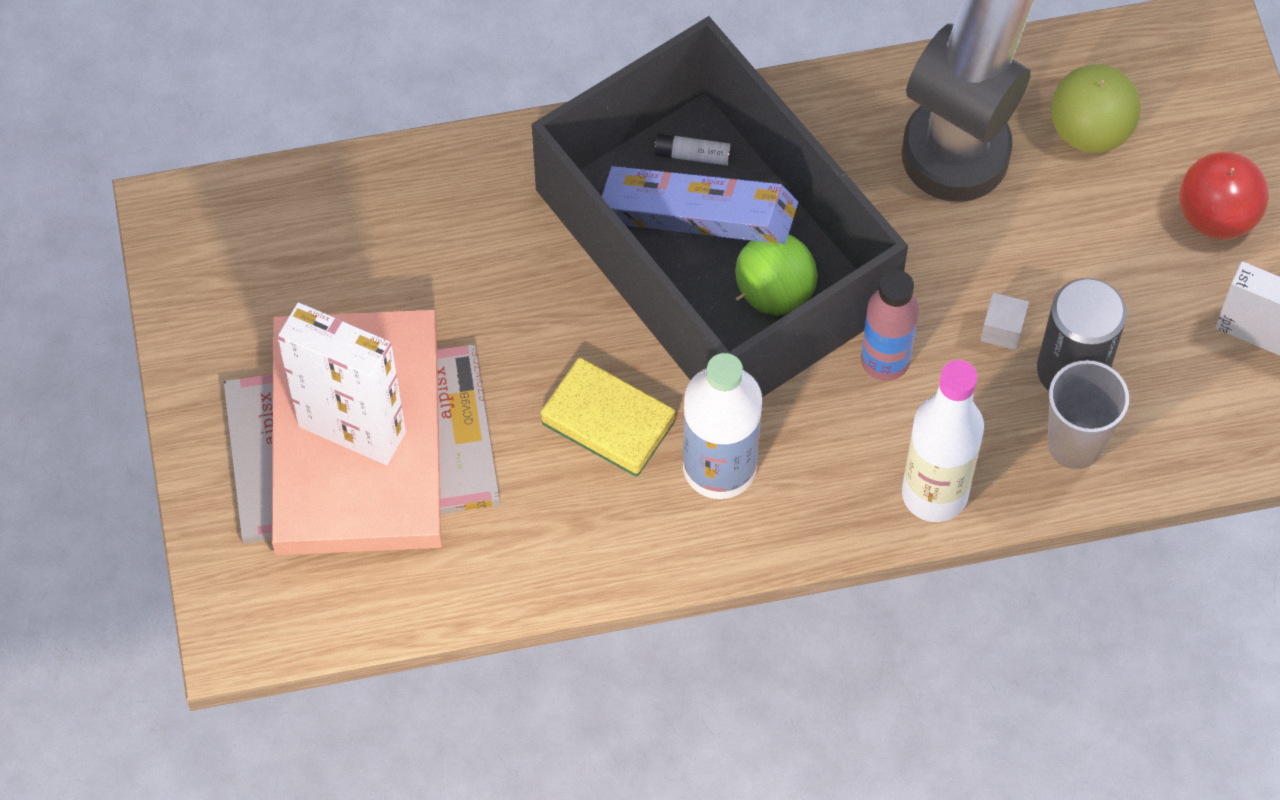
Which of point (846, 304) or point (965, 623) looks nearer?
point (846, 304)

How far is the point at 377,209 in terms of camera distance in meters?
2.840

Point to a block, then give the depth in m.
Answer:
[1004, 321], 2.748 m

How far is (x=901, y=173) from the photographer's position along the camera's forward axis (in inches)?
112.46

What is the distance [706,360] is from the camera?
8.802 feet

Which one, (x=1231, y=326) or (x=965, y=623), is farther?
(x=965, y=623)

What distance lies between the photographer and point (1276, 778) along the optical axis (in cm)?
336.7

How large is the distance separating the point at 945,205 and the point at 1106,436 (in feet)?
1.024

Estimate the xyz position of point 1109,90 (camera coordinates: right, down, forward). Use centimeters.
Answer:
(43.7, -28.8, 280.7)

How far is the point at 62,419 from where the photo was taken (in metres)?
3.567

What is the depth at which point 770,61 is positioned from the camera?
149.05 inches

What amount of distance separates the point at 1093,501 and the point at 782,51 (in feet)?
4.035

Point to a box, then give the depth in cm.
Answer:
[700, 204], 273.8 cm

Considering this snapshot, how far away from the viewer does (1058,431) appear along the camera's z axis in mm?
2659

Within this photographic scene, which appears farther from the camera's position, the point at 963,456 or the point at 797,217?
the point at 797,217

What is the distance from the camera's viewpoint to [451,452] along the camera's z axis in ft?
8.905

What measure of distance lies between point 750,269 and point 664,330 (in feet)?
0.314

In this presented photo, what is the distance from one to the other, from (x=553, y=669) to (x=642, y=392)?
77.3 cm

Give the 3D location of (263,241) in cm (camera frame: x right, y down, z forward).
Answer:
(-35.3, -14.8, 282.5)
